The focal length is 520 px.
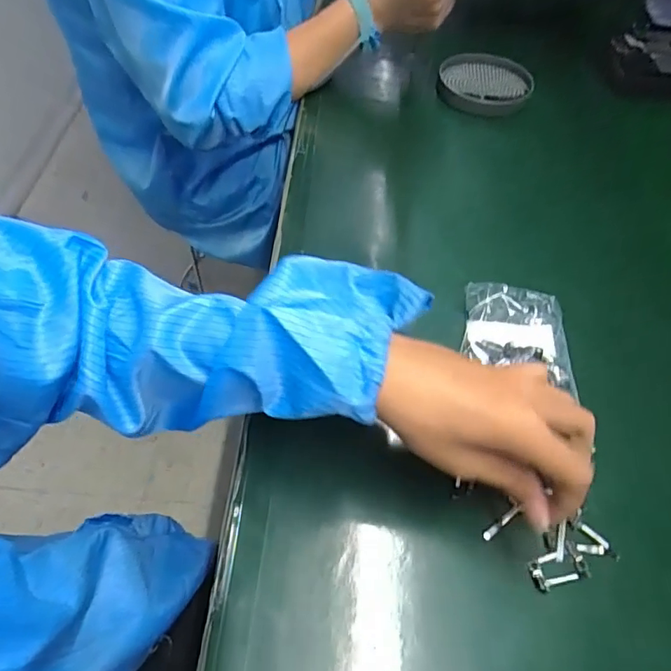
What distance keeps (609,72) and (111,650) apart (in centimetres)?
86.8

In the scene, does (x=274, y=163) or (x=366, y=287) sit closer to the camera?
(x=366, y=287)

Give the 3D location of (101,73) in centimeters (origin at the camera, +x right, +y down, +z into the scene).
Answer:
(-33.7, -37.7, 74.7)

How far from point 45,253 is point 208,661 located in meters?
0.254

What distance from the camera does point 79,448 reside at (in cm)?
109.9

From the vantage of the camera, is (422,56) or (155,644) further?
(422,56)

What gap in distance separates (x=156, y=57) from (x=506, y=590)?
60.3cm

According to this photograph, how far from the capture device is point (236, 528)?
12.85 inches

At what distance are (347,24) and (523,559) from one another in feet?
1.880

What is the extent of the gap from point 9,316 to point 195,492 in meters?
0.891

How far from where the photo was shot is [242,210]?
855mm

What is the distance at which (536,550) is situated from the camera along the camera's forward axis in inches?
12.90

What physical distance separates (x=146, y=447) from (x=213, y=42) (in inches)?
33.54

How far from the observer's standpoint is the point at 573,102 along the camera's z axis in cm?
73.1

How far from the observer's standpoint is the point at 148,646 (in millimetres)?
378

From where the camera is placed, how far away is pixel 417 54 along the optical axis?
73.6cm

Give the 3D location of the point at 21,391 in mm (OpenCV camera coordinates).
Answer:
(-173, 31, 285)

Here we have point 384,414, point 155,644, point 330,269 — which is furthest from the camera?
point 155,644

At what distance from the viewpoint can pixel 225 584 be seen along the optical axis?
30.6 centimetres

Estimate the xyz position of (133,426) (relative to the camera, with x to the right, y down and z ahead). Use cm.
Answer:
(-12.8, 5.8, 32.9)

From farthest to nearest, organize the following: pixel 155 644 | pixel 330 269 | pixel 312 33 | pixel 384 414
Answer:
pixel 312 33
pixel 155 644
pixel 330 269
pixel 384 414

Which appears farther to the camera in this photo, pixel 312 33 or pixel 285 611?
pixel 312 33

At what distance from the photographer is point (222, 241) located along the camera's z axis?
0.931m
